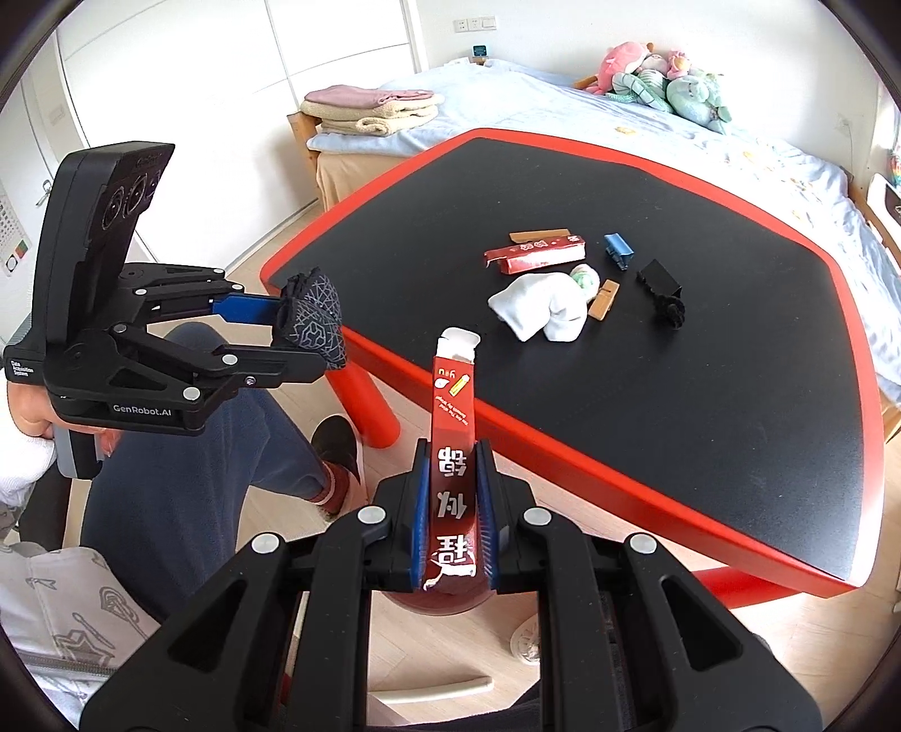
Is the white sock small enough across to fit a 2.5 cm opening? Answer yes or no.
No.
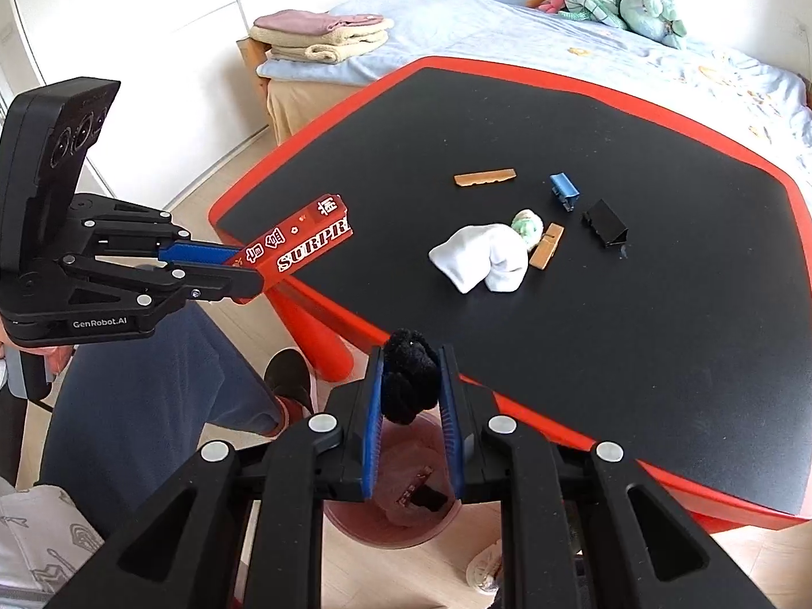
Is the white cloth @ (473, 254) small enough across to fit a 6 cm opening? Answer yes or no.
Yes.
